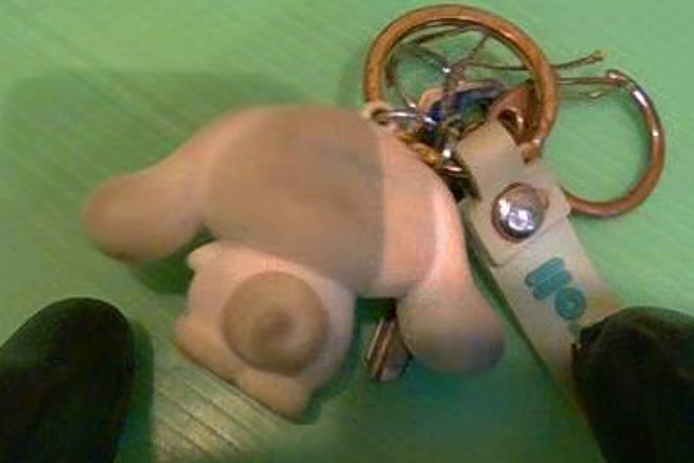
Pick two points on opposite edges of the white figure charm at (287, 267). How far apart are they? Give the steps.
Actual size ≈ 3.7 cm
Endpoints: (189, 305), (454, 203)
Size in pixels = √((454 − 189)² + (305 − 203)²) = 284 px
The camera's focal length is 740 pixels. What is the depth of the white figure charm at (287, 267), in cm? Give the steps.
Distance from the camera = focal length × actual size / size in pixels = 740 × 3.7 / 284 = 9.6 cm
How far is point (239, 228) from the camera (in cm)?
9.2
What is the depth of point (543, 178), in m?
0.104
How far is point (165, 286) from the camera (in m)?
0.109
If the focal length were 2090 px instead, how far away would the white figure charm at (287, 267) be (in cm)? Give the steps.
Distance from the camera = focal length × actual size / size in pixels = 2090 × 3.7 / 284 = 27.2 cm
